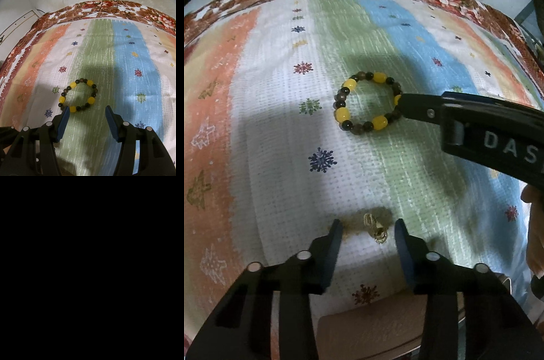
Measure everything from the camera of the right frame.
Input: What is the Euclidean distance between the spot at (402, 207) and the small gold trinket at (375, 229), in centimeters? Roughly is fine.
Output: 3
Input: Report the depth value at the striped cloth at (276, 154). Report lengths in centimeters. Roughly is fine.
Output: 13
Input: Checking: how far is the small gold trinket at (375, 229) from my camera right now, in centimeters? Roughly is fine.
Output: 13
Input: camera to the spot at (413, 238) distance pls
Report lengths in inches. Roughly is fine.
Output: 4
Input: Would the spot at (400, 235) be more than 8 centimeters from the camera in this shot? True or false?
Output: true
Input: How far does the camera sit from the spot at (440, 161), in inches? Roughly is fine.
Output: 6
